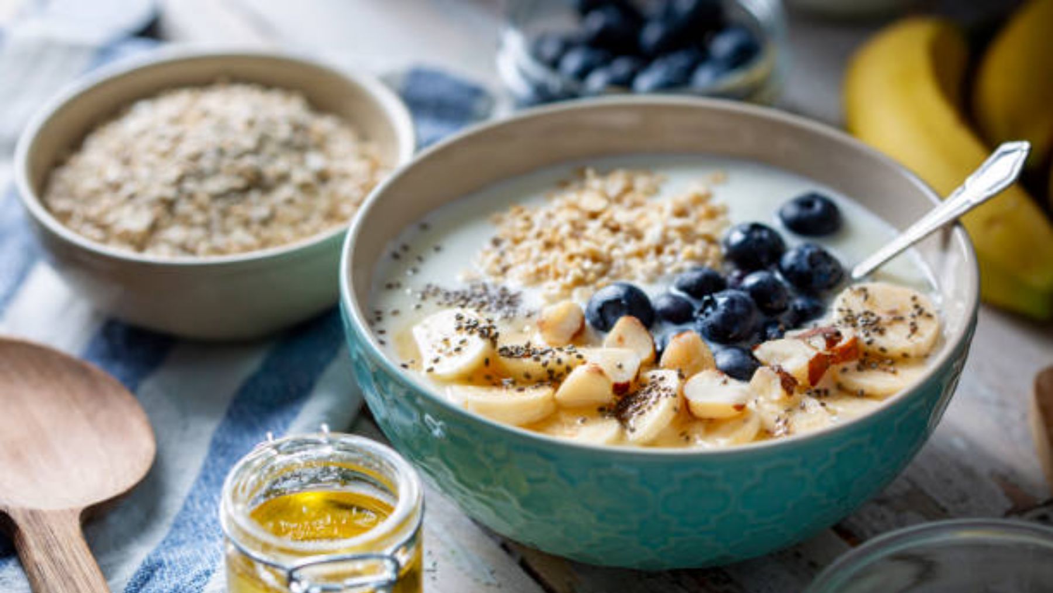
[request] From this vantage point, how far off is the teal ceramic bowl at pixel (x=651, y=482)?
[A] 4.2 cm
[B] 19.3 cm
[C] 9.0 cm
[D] 41.4 cm
[reply] [D] 41.4 cm
[request] The beige ceramic bowl at pixel (x=195, y=278): how wide?
[A] 8.1 cm
[B] 11.7 cm
[reply] [B] 11.7 cm
[request] Please estimate the real-world length of the banana slice at pixel (x=889, y=319), taking its longest visible dimension.
[A] 2.9 cm
[B] 0.7 cm
[C] 1.4 cm
[D] 0.3 cm
[reply] [A] 2.9 cm
[request] Before I pick it up, is the teal ceramic bowl at pixel (x=651, y=482) wider than 7 cm?
[A] Yes
[B] No
[reply] [A] Yes
